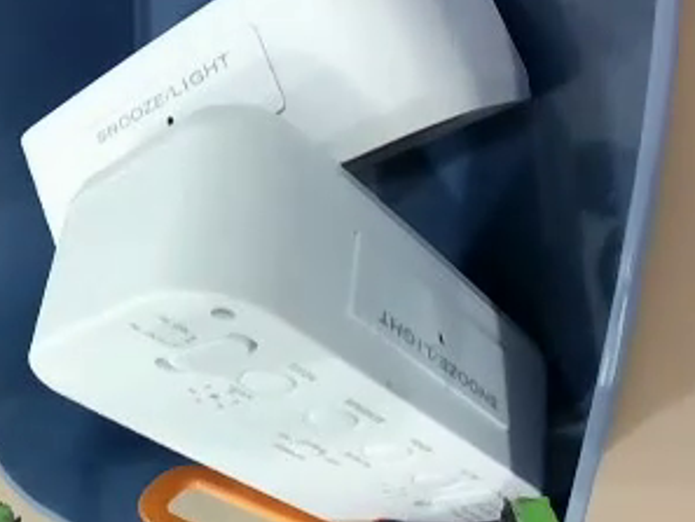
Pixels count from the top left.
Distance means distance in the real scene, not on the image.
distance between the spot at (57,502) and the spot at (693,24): 24.5 cm
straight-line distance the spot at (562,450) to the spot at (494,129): 9.4 cm
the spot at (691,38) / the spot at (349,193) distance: 11.3 cm
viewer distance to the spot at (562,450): 23.1 cm
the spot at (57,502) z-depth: 26.3 cm
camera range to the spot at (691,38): 21.4 cm
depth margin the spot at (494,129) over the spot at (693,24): 3.3 cm
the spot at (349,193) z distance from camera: 17.4 cm
